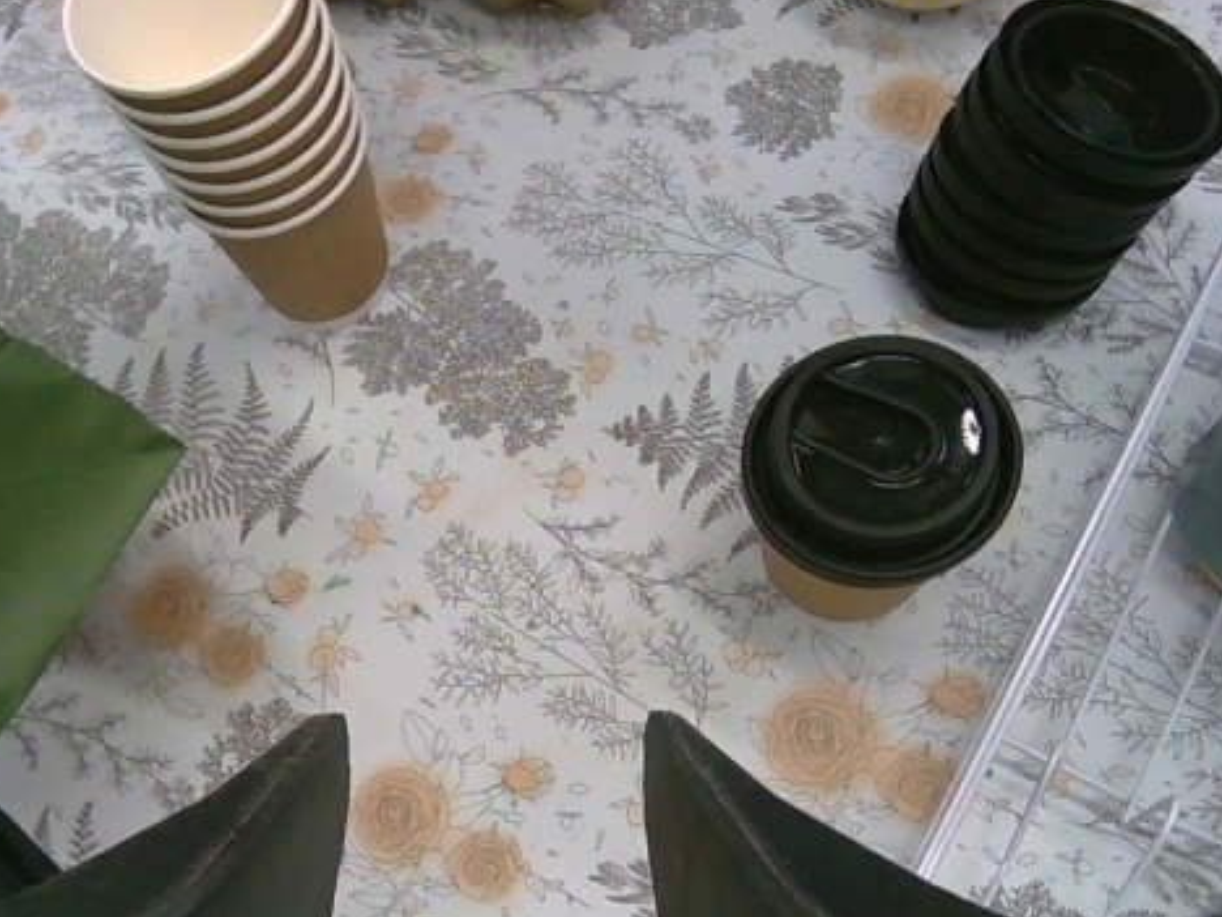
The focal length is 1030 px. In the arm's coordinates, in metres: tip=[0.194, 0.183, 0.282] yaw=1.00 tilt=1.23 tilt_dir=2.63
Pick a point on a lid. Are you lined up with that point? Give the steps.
Lid: pixel (881, 461)
Going straight down, the gripper lands at: (617, 893)
Offset right in the image: about 0.095 m
Offset up in the image: about 0.124 m
Image right, in the arm's axes = (cos(yaw), sin(yaw)) = (cos(1.00), sin(1.00)) = (0.540, 0.841)
Image up, in the arm's axes = (-sin(yaw), cos(yaw)) = (-0.841, 0.540)
Move = offset right * image right + offset up * image up = 0.095 * (0.540, 0.841) + 0.124 * (-0.841, 0.540) = (-0.053, 0.147) m
Target = tip + move = (0.194, 0.183) + (-0.053, 0.147) = (0.141, 0.330) m
Distance to move = sqrt((-0.053)^2 + 0.147^2) = 0.156 m
Lined up (within 0.02 m)? 0.156 >= 0.02, so no
